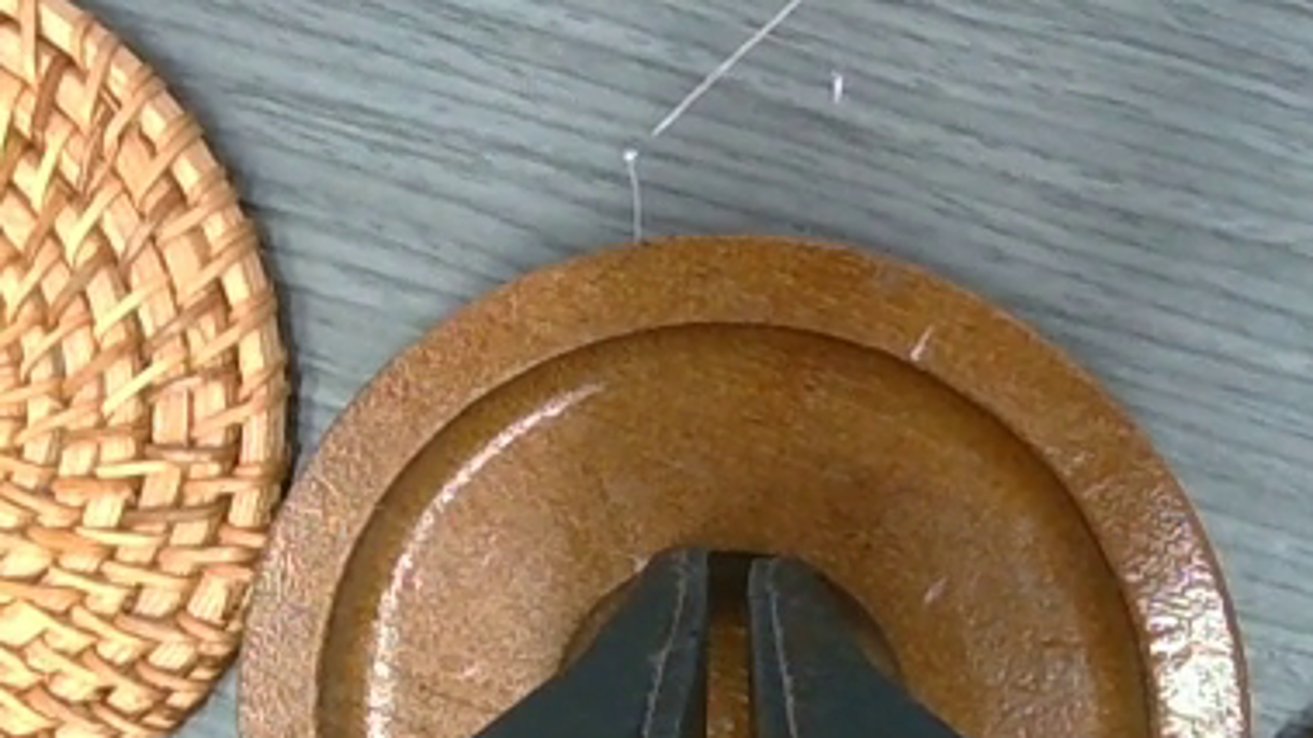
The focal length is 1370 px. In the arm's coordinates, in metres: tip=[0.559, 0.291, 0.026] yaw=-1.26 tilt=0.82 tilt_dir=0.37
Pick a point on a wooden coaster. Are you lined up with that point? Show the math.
Wooden coaster: pixel (819, 403)
Where the gripper would land if lowered vertically: (723, 580)
Gap right in the picture ≈ 0.011 m
Gap up in the picture ≈ 0.020 m
Picture right, in the arm's axes = (cos(yaw), sin(yaw)) = (cos(-1.26), sin(-1.26)) = (0.306, -0.952)
Picture up, in the arm's axes = (-sin(yaw), cos(yaw)) = (0.952, 0.306)
Move = gap right · picture right + gap up · picture up = 0.011 · (0.306, -0.952) + 0.020 · (0.952, 0.306) = (0.022, -0.004) m
Goal = tip + move = (0.559, 0.291) + (0.022, -0.004) = (0.581, 0.287) m
Length of the move = √(0.022² + (-0.004)²) = 0.022 m
Lined up (within 0.02 m)? 0.022 ≥ 0.02, so no
